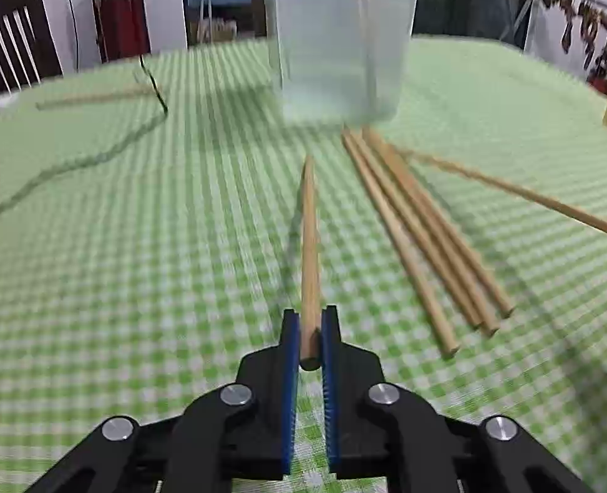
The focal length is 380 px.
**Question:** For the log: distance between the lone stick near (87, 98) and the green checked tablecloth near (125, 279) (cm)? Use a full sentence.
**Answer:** The real-world distance between the lone stick near (87, 98) and the green checked tablecloth near (125, 279) is approximately 38.1 cm.

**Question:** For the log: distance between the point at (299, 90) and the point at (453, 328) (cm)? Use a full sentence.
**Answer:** The real-world distance between the point at (299, 90) and the point at (453, 328) is approximately 27.1 cm.

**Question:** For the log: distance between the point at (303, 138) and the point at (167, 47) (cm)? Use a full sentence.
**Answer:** The real-world distance between the point at (303, 138) and the point at (167, 47) is approximately 178.8 cm.

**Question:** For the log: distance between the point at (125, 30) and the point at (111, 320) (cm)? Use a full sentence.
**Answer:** The real-world distance between the point at (125, 30) and the point at (111, 320) is approximately 165.0 cm.

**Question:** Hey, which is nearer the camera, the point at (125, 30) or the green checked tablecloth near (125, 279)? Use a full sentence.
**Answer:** In the depth comparison of the point at (125, 30) and the green checked tablecloth near (125, 279), the closer one is the green checked tablecloth near (125, 279).

